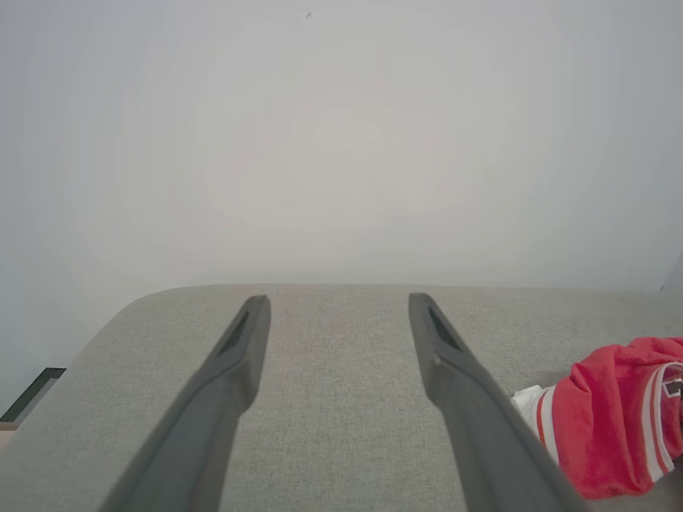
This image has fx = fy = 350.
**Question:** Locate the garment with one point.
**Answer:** (x=659, y=412)

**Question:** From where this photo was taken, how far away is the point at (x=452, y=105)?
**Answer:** Depth: 50.6 centimetres.

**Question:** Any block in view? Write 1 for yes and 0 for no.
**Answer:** 0

